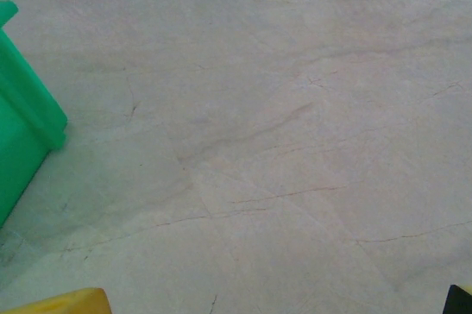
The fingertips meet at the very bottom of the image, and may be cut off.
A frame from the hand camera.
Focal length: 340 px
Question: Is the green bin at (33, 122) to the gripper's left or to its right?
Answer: left

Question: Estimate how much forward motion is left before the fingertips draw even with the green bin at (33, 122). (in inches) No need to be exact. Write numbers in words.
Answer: five inches

